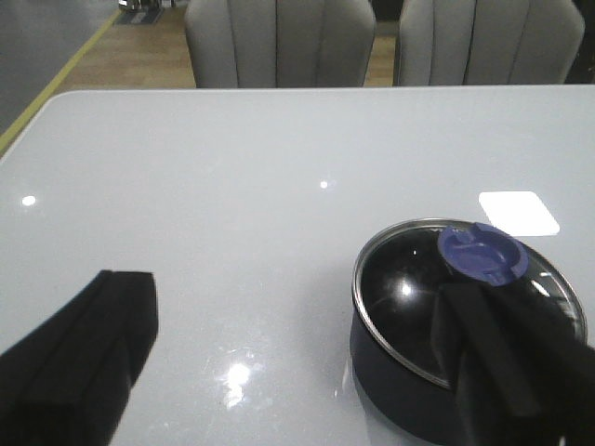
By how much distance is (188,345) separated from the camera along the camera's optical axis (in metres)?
0.42

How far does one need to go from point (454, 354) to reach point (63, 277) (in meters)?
0.48

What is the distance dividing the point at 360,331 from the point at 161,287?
0.23 metres

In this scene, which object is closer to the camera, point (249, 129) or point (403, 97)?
point (249, 129)

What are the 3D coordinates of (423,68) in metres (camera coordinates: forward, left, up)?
(1.225, -0.335, 0.359)

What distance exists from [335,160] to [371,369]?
36.3cm

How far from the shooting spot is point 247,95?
2.692 ft

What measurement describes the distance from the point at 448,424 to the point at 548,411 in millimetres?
287

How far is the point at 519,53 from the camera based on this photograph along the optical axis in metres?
1.24

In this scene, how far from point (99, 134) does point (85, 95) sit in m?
0.14

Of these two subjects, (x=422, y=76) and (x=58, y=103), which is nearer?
(x=58, y=103)

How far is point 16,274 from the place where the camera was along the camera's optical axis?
0.48 m

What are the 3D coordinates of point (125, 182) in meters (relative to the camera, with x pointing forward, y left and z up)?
(0.612, 0.230, 0.026)

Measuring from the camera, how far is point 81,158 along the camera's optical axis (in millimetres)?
652

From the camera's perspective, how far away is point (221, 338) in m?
0.43

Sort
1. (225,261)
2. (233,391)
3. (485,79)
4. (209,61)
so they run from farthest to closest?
(485,79), (209,61), (225,261), (233,391)

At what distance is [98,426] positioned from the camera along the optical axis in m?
0.08

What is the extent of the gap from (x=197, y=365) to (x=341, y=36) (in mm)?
999

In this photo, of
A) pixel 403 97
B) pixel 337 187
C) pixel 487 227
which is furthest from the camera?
pixel 403 97

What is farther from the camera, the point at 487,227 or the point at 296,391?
the point at 296,391

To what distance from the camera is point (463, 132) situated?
0.73 m

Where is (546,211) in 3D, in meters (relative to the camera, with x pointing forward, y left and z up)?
(0.584, -0.315, -0.011)

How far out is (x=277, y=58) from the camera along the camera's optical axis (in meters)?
1.29
